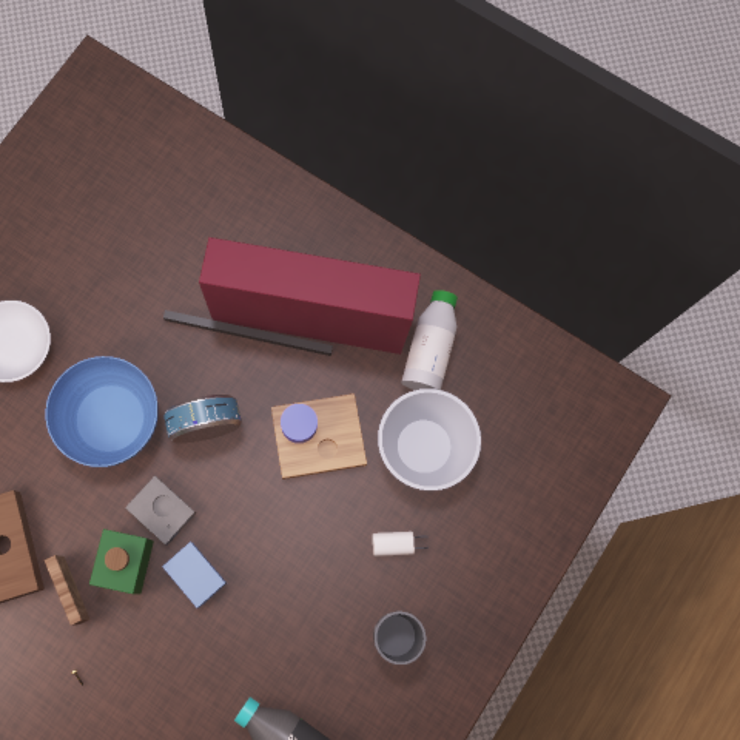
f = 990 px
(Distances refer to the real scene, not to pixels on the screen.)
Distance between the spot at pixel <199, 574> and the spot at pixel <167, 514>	3.2 inches
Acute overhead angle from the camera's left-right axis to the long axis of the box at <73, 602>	64 degrees
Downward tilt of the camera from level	77 degrees
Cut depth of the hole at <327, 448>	0.4 inches
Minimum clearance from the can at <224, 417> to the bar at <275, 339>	3.3 inches
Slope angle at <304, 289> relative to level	0 degrees
